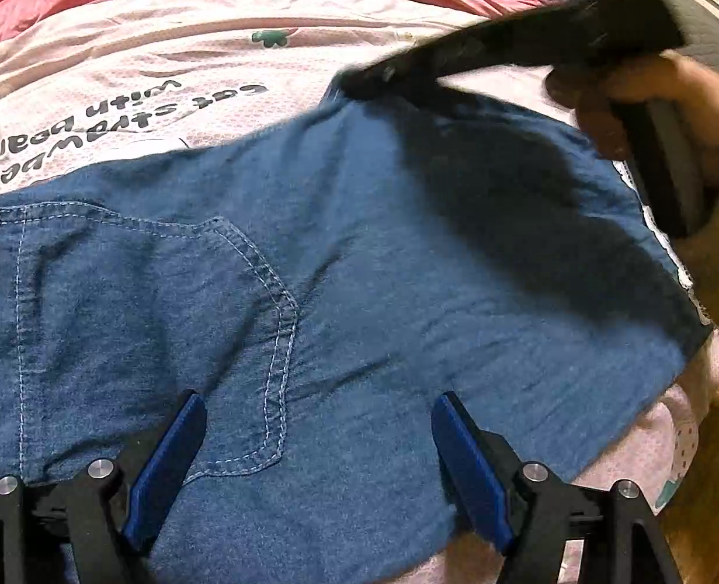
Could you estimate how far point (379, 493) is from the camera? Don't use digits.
nine centimetres
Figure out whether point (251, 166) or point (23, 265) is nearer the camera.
point (23, 265)
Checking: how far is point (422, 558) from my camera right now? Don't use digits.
nine centimetres
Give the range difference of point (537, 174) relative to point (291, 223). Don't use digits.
five centimetres
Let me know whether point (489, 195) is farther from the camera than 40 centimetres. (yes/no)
no
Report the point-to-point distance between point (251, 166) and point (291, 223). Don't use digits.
four centimetres
